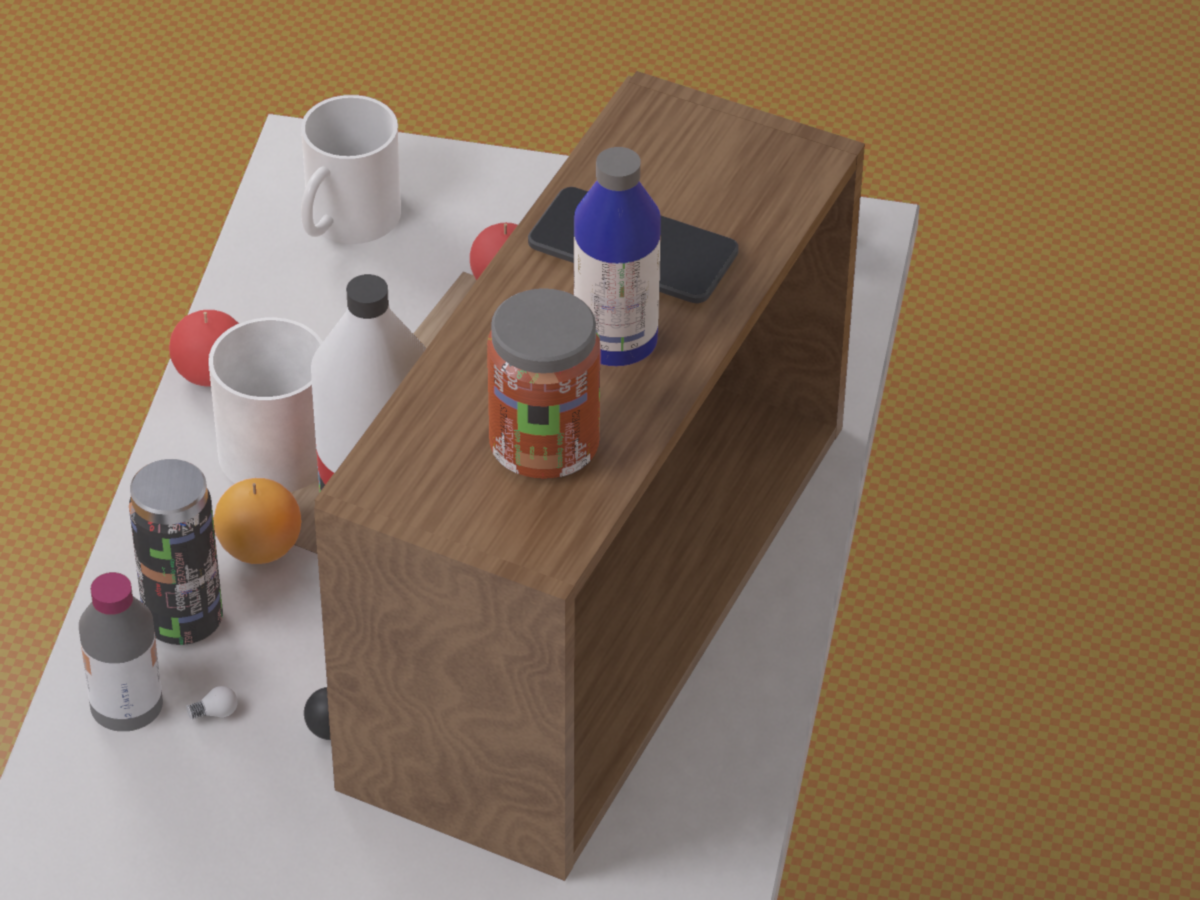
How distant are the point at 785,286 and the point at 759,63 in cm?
139.8

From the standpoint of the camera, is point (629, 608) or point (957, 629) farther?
point (957, 629)

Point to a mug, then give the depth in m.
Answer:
(350, 170), 3.043 m

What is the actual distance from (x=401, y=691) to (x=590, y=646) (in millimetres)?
242

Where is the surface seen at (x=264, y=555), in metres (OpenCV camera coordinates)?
(-0.258, 0.081, 2.818)

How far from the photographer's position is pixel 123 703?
2.708m

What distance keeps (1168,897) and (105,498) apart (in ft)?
3.755

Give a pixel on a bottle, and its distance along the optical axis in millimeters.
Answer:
(120, 656), 2671 millimeters

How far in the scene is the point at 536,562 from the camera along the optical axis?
2.441 m

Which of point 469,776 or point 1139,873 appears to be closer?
point 469,776

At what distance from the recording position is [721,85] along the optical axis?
4.187 m

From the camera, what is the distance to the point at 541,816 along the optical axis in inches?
102.21

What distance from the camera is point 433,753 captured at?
8.544ft

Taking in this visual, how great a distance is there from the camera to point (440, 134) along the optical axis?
13.533ft

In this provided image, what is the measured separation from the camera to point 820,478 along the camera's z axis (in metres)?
2.917

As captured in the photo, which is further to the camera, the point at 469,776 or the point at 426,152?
the point at 426,152

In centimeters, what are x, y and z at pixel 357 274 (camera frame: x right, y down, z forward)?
(-20.4, -14.7, 307.7)

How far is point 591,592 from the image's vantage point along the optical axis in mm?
2811

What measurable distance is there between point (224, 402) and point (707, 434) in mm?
388
